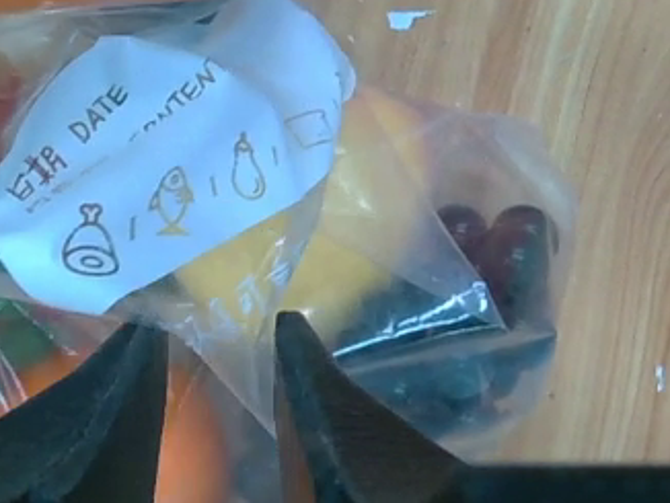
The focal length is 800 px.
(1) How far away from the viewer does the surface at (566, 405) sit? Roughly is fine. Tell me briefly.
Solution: Close to 297 millimetres.
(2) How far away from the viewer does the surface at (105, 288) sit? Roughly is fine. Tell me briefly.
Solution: Close to 130 millimetres.
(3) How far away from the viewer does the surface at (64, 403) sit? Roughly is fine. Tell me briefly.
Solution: Close to 95 millimetres.
